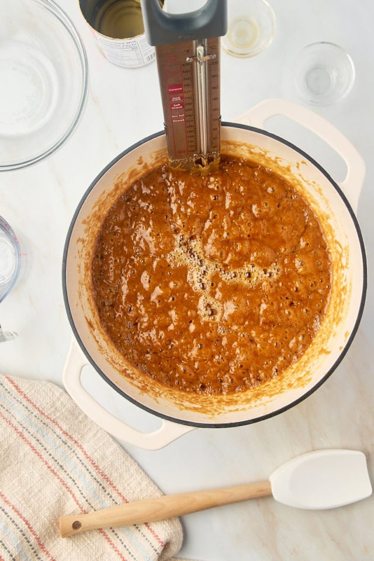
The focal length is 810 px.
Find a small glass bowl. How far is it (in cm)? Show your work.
Pixel: (322, 73)
Edge pixels: (291, 73), (354, 73)
Size in pixels = 354 - 291 = 63 px
Actual size ≈ 6.3 cm
Depth = focal length × actual size / size in pixels = 810 × 6.3 / 63 = 81.0 cm
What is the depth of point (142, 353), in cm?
76.5
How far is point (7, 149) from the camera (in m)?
0.822
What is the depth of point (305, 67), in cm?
81.2
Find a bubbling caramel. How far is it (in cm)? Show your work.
Pixel: (211, 276)
Edge pixels: (93, 284), (330, 269)
Size in pixels = √((330 - 93)² + (284 - 269)²) = 237 px
Actual size ≈ 22.3 cm
Depth = focal length × actual size / size in pixels = 810 × 22.3 / 237 = 76.2 cm
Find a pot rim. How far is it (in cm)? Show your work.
Pixel: (263, 416)
Edge pixels: (64, 294), (366, 278)
Size in pixels = √((366 - 64)² + (294 - 278)²) = 302 px
Actual size ≈ 26.4 cm
Depth = focal length × actual size / size in pixels = 810 × 26.4 / 302 = 70.8 cm
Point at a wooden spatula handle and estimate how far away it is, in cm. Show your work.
Pixel: (161, 507)
Edge pixels: (59, 526), (270, 488)
Size in pixels = √((270 - 59)² + (526 - 488)²) = 214 px
Actual size ≈ 21.0 cm
Depth = focal length × actual size / size in pixels = 810 × 21.0 / 214 = 79.5 cm
